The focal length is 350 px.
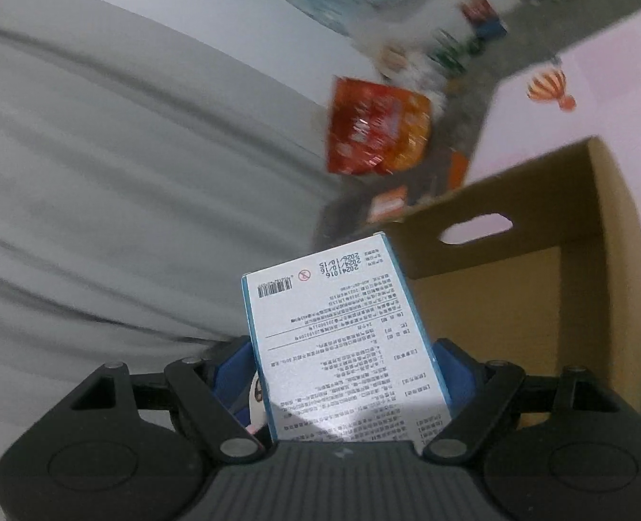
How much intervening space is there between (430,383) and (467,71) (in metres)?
1.601

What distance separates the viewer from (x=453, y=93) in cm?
134.1

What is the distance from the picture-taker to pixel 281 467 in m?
0.053

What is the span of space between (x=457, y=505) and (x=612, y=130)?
41.5 centimetres

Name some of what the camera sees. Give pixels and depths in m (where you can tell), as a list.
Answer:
- grey curtain [101, 184]
- white printed carton [339, 346]: 0.122 m

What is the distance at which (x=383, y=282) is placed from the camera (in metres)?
0.131

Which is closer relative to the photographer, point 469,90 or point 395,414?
point 395,414

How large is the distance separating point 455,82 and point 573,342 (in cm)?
145.5

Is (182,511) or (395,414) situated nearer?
(182,511)

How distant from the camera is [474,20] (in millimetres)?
1223

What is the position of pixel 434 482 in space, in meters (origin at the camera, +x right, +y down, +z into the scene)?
(0.018, 0.035, 0.047)

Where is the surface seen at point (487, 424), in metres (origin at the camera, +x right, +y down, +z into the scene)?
(0.034, 0.033, 0.061)

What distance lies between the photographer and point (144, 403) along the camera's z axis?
0.081 m

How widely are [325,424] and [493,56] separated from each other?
158.1 centimetres

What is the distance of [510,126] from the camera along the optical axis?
41.8 centimetres

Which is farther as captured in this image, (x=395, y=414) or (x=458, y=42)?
(x=458, y=42)

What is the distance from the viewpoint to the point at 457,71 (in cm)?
136.5

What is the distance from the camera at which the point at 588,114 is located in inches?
11.93
